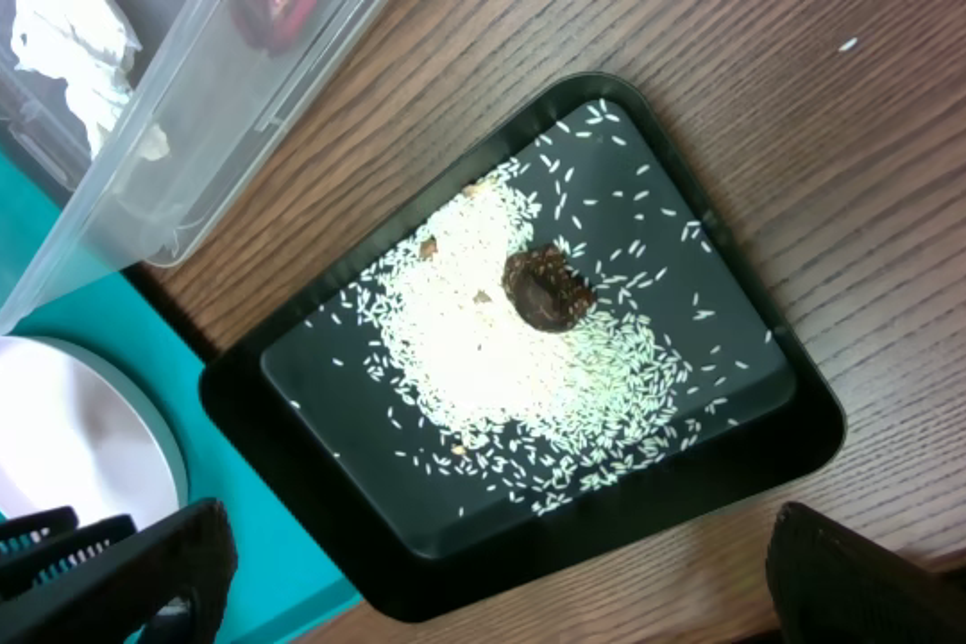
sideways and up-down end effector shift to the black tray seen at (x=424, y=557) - Left: 4.7 centimetres, down: 21.3 centimetres
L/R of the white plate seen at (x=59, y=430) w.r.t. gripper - Left
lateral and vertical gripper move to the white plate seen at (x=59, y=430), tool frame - Left: 31.2 centimetres, down: 16.9 centimetres
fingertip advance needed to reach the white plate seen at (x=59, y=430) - 26.4 centimetres
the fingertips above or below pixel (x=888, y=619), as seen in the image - Above
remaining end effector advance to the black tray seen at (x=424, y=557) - 19.5 centimetres
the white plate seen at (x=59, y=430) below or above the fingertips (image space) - Above
